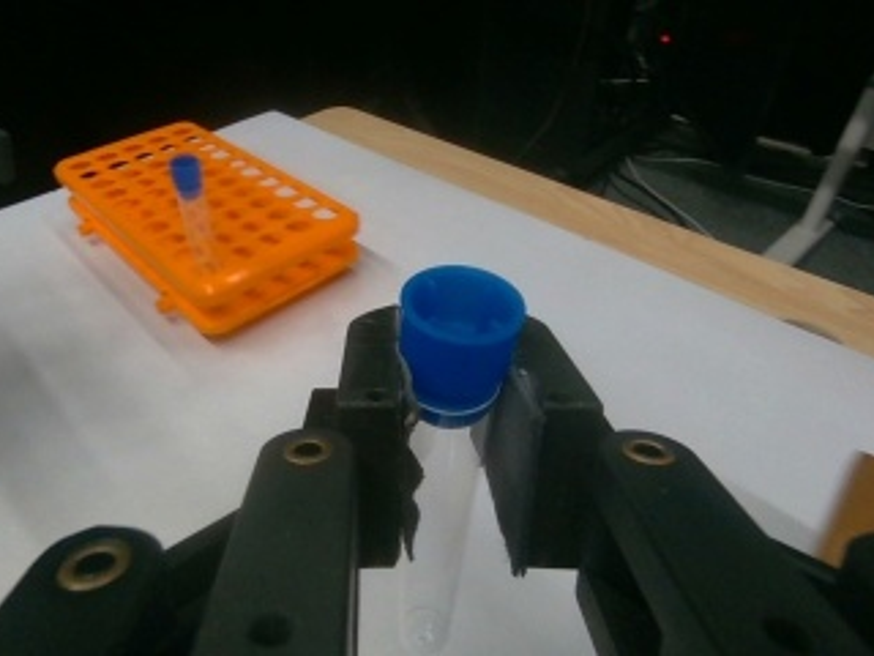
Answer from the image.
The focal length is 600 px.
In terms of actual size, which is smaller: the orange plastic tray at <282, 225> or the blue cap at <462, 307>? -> the blue cap
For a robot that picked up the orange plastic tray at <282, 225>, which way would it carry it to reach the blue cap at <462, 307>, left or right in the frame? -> right
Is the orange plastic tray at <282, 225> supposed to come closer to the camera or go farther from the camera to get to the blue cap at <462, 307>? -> closer
